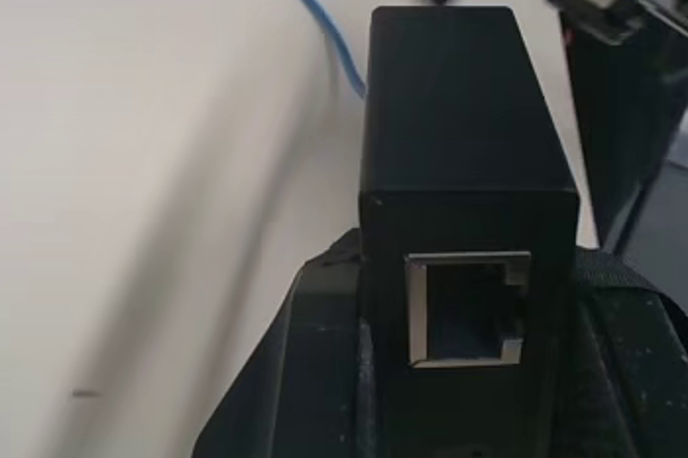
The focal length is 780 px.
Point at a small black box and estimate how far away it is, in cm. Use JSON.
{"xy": [468, 189], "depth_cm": 7.3}
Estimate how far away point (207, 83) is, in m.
0.336
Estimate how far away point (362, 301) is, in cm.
7.7
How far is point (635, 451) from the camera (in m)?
0.061
